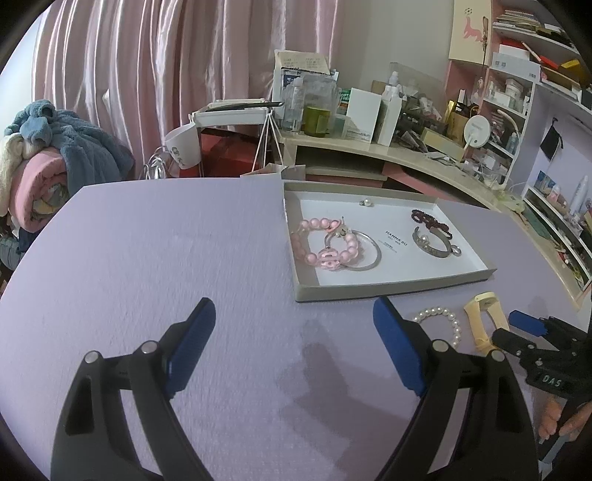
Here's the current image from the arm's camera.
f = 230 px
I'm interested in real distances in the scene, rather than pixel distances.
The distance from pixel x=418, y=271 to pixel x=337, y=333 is 0.142 m.
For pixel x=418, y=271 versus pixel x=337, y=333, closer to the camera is pixel x=337, y=333.
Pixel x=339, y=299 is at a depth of 0.215 m.
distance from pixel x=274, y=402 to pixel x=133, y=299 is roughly 0.167 m
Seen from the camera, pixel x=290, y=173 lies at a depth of 0.641 m.
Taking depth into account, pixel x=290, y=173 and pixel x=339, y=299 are 0.499 m apart.
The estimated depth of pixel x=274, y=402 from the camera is 0.138 m.
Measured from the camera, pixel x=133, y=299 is 0.182 m away.
